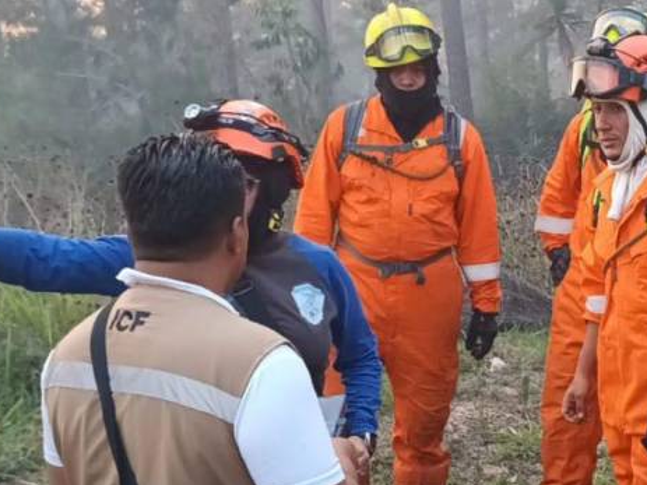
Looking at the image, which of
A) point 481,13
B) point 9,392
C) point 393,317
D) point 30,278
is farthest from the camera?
point 481,13

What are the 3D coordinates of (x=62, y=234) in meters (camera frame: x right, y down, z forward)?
(-1.99, -0.06, 7.86)

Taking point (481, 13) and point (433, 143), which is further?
point (481, 13)

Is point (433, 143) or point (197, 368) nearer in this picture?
point (197, 368)

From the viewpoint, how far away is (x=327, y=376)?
3.52 m

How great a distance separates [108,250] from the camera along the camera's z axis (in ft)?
9.01

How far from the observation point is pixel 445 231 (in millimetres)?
4270

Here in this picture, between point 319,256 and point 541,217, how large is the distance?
1.83 m

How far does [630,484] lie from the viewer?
332 centimetres

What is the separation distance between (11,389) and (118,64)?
15283 millimetres

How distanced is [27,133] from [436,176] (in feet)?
56.0

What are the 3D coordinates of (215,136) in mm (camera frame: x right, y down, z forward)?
(-291, -287, 2801)

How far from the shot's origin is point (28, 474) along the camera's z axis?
213 inches

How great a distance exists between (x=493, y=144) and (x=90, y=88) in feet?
26.6

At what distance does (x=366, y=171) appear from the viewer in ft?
14.0

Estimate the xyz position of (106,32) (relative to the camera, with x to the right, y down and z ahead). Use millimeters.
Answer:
(-4410, -4259, 21171)

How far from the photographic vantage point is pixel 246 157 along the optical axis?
278 centimetres

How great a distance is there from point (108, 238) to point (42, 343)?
3.88 metres

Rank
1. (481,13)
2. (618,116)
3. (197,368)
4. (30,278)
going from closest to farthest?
(197,368), (30,278), (618,116), (481,13)

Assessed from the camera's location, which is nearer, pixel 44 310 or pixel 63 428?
pixel 63 428

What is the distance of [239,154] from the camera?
2766 mm

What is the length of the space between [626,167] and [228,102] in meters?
1.26

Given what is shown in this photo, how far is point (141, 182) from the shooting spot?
6.10 feet
